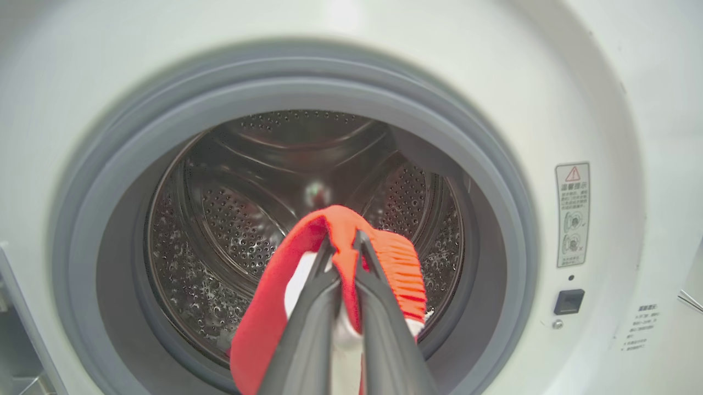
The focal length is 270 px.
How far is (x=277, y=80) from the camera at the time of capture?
119mm

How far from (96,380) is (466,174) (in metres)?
0.256

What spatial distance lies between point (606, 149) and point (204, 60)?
20.8 centimetres

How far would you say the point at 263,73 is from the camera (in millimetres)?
118

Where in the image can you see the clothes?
[340, 230]

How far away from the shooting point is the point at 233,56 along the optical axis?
0.113 meters

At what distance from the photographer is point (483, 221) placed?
0.160 metres

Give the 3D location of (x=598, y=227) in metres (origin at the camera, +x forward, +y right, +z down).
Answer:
(0.157, 0.149, 0.021)

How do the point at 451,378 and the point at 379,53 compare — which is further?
the point at 451,378

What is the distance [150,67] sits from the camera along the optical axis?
0.110 m

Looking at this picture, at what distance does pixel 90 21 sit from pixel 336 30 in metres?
0.102

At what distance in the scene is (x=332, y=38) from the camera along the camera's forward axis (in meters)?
0.115

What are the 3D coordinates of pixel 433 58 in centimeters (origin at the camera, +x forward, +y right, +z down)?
(12.1, 3.7, -6.1)

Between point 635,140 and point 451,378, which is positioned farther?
point 451,378

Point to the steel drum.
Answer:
[236,219]

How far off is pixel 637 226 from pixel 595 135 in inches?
2.60

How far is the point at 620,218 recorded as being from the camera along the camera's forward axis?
0.507 ft

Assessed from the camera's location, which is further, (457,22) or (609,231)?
(609,231)

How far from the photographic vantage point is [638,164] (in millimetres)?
139
